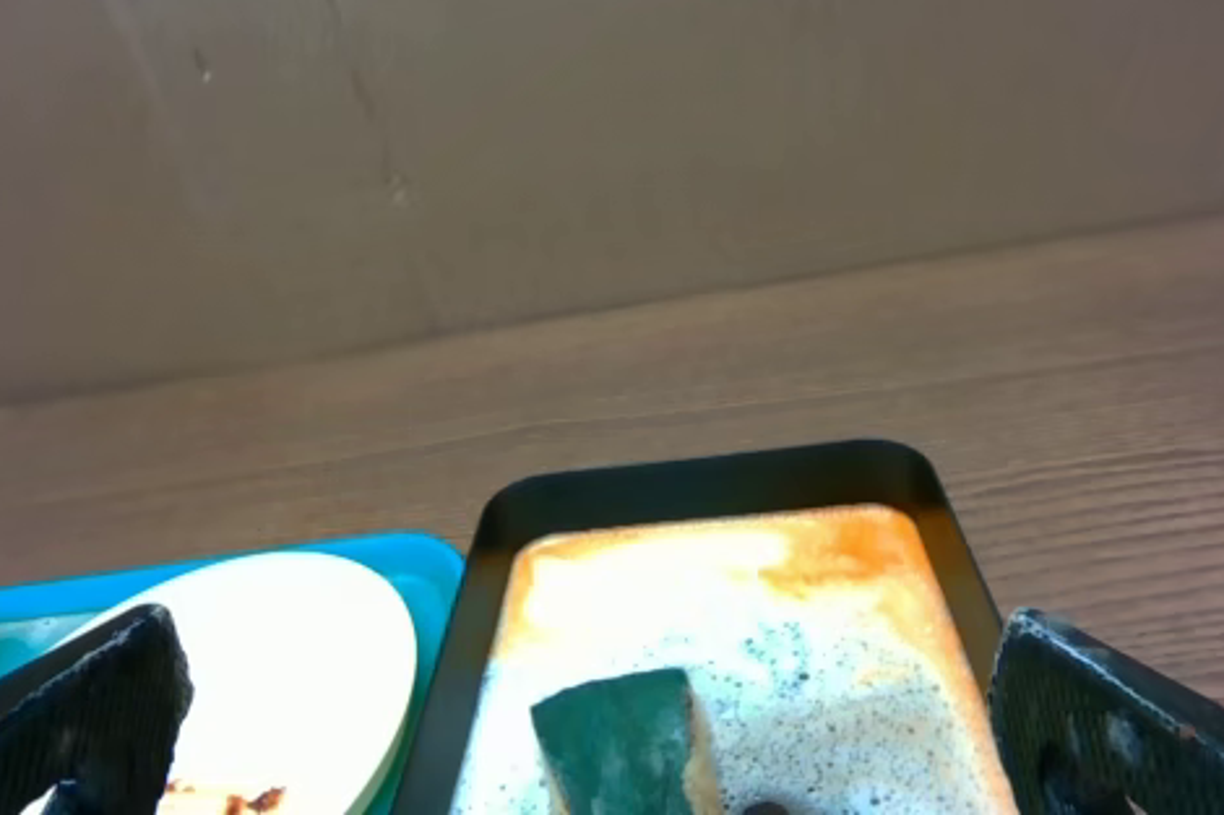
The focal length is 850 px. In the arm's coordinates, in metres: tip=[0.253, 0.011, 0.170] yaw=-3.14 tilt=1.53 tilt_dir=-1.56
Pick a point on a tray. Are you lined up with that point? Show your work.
Tray: pixel (855, 472)
Where the gripper would land, going straight down: below the image
Error right in the image ~ 0.090 m
Error up in the image ~ 0.247 m
Image right, in the arm's axes = (cos(yaw), sin(yaw)) = (cos(-3.14), sin(-3.14)) = (-1.000, -0.002)
Image up, in the arm's axes = (-sin(yaw), cos(yaw)) = (0.002, -1.000)
Move = error right * image right + error up * image up = 0.090 * (-1.000, -0.002) + 0.247 * (0.002, -1.000) = (-0.090, -0.247) m
Goal = tip + move = (0.253, 0.011) + (-0.090, -0.247) = (0.163, -0.236) m
Distance to move = sqrt((-0.090)**2 + (-0.247)**2) = 0.263 m
Lined up (within 0.02 m)? 0.263 >= 0.02, so no
